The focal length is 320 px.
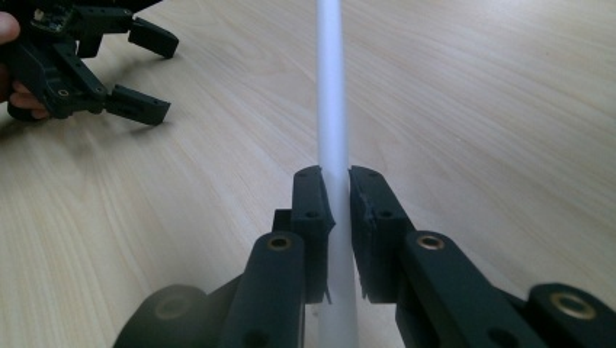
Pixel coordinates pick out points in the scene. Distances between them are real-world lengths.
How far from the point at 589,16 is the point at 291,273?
351 millimetres

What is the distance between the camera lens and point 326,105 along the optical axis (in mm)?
117

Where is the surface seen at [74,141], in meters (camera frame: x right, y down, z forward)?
(-0.194, -0.027, 0.261)

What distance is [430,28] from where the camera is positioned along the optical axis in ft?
0.940

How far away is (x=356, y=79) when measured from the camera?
0.259 metres

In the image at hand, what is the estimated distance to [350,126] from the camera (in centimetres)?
22.9

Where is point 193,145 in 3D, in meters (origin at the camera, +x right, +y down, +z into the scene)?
(-0.086, -0.021, 0.240)

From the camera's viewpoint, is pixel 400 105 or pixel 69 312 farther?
pixel 400 105

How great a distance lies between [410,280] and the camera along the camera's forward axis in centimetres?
6.7

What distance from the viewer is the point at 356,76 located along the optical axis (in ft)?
0.856

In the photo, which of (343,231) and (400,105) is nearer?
(343,231)

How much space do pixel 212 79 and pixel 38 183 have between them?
6.25 inches

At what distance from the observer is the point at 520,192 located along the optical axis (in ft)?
0.596

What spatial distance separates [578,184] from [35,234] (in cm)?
34.1

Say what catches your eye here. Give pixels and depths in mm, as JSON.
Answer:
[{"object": "straw", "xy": [331, 109], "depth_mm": 116}]

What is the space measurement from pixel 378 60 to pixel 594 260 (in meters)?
0.199

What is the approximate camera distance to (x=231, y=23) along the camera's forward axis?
1.117 ft

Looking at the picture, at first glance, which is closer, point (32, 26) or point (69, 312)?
point (69, 312)
